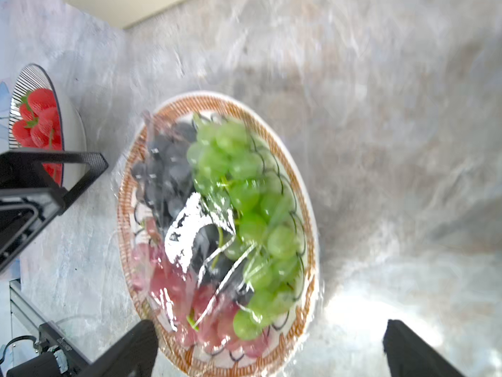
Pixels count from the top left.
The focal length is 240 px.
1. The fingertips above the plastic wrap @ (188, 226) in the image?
no
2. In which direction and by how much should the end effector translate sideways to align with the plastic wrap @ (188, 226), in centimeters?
left 6.2
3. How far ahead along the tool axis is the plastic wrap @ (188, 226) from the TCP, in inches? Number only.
3.1
